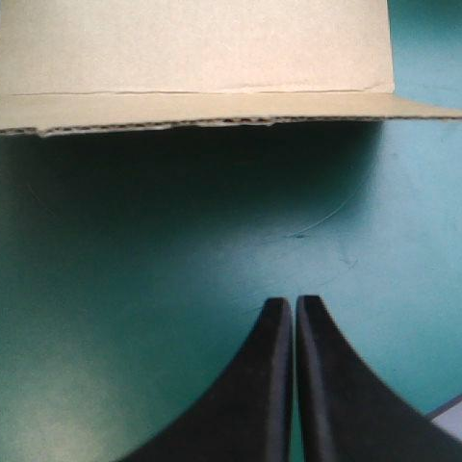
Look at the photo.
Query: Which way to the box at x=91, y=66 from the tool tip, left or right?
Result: Left
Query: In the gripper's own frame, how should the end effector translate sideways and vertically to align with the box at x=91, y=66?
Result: Left by 3.4 in / up by 2.2 in
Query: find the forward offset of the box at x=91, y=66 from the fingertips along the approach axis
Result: 4.6 in
